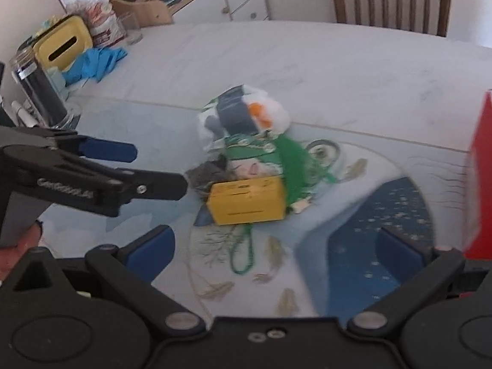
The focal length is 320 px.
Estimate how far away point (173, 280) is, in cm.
28.9
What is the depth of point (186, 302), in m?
0.27
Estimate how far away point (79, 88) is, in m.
0.65
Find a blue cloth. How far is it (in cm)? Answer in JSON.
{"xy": [98, 62], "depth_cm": 65.2}
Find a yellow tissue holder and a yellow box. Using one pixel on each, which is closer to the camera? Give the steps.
Yellow tissue holder: at (64, 48), depth ≈ 66.7 cm
Yellow box: at (248, 201), depth ≈ 29.9 cm
Comparison: 29.9 < 66.7
Closer to the camera: yellow box
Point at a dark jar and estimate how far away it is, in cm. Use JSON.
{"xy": [39, 86], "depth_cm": 46.3}
